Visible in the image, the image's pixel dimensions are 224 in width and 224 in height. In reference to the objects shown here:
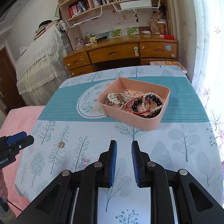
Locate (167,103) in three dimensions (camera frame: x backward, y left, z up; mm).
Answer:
(-266, -155, 25)

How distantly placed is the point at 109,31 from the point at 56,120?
1.36 meters

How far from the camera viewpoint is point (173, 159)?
0.566ft

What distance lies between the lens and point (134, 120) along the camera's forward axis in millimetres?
233

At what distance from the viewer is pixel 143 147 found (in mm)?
213

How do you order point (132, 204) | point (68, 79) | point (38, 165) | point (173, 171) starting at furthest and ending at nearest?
point (68, 79) → point (38, 165) → point (132, 204) → point (173, 171)

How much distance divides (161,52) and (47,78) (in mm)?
1337

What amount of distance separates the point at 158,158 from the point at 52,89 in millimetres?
1521

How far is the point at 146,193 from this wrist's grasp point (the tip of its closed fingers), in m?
0.12

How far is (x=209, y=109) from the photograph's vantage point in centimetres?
31.8

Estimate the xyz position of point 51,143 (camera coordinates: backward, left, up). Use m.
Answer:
(-0.295, 0.201, -0.098)

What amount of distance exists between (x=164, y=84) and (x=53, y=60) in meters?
1.26

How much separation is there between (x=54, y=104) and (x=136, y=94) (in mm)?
371

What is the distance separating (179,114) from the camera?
0.24 m

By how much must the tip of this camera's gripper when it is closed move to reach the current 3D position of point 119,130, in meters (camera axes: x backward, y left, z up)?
(-0.135, -0.005, -0.001)

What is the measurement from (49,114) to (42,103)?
4.839ft

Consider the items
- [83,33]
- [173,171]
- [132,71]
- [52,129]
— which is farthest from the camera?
[83,33]

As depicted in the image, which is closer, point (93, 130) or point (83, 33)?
point (93, 130)

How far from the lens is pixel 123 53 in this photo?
0.86m

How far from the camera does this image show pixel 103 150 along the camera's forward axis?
0.771 ft

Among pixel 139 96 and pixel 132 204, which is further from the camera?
pixel 139 96

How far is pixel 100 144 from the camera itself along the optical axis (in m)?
0.25

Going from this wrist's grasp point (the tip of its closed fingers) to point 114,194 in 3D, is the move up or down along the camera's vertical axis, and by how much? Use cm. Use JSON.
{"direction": "down", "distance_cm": 11.5}

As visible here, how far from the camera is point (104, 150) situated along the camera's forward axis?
23.4 centimetres

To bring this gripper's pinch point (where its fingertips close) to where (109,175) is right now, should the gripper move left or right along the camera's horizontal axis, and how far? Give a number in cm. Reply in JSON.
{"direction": "left", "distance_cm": 1.8}

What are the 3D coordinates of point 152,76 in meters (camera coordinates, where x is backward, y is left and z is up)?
(-0.392, -0.159, 0.148)

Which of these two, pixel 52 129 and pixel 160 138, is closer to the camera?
pixel 160 138
